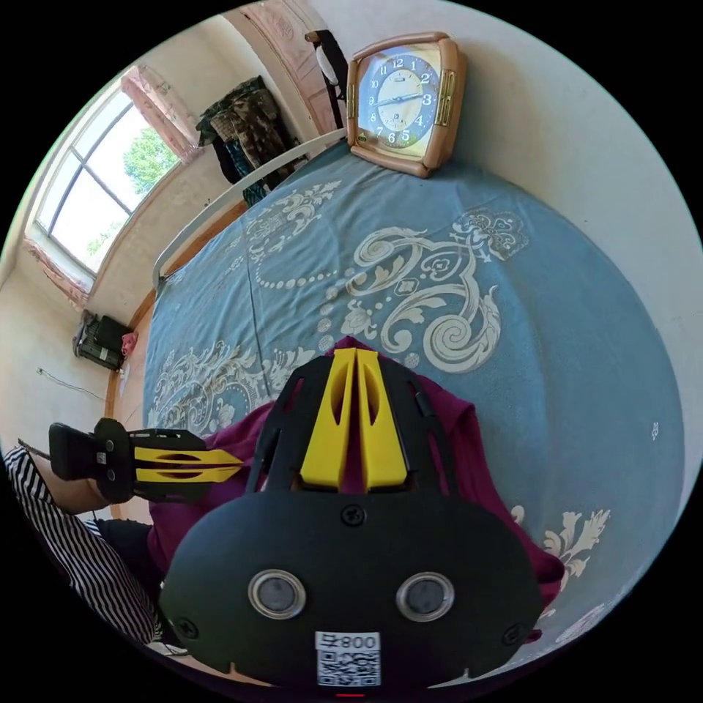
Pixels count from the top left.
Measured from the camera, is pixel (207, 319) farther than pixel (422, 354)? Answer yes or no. Yes
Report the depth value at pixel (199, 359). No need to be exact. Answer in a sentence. The range from the camera to pixel (199, 359) is 14 in.
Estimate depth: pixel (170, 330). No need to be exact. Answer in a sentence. Relative to the camera, pixel (170, 330) sits at a depth of 18 in.
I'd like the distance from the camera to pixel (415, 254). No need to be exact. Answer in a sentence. From the viewpoint of this photo, pixel (415, 254) is 11 in away.
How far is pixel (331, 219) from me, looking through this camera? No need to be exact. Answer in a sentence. The distance between the lens and pixel (331, 219) is 14 in.
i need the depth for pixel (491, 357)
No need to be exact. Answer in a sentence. From where the picture was taken, pixel (491, 357) is about 8 in away.
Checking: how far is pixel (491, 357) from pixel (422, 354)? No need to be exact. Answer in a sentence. Pixel (491, 357) and pixel (422, 354) sit about 3 in from each other.
